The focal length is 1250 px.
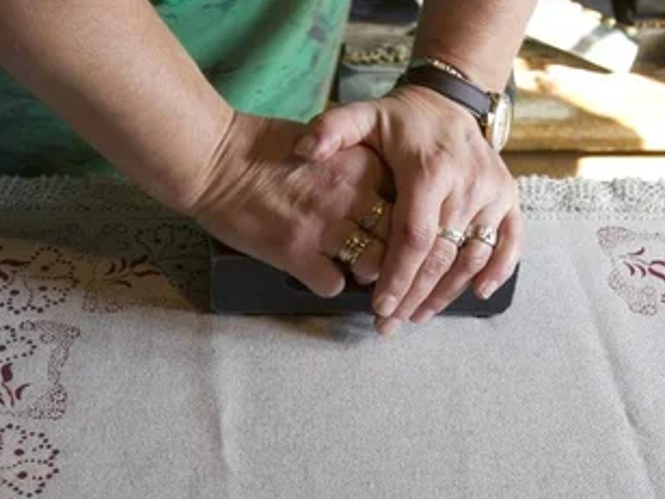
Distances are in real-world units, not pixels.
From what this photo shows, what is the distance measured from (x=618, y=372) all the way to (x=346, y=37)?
3.95ft

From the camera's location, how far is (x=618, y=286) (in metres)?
0.89

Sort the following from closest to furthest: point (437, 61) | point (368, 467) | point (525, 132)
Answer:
1. point (368, 467)
2. point (437, 61)
3. point (525, 132)

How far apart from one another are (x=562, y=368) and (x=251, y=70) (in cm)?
42

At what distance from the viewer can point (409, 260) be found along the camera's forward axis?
2.65 ft

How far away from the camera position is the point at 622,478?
0.74 metres

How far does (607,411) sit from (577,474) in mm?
62

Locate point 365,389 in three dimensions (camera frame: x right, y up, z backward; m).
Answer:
(0.02, -0.09, -0.79)

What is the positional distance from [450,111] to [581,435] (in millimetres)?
247

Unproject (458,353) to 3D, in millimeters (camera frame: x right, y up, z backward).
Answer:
(82, -68, -821)

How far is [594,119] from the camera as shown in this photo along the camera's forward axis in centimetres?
194

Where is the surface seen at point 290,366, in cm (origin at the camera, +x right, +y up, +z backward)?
(-3, -8, -81)

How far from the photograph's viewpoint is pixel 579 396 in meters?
0.79

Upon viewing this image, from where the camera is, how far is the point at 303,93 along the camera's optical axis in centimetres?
116

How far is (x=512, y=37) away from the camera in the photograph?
36.6 inches

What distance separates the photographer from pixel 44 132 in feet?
3.34

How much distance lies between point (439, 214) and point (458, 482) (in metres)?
0.18

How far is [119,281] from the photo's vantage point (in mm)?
866

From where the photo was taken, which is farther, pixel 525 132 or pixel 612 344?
pixel 525 132

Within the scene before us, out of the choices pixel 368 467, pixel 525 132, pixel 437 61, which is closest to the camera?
pixel 368 467

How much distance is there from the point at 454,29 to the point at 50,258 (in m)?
0.33

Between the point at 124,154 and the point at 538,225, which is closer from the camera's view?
the point at 124,154

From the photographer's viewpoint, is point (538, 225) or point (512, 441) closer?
point (512, 441)
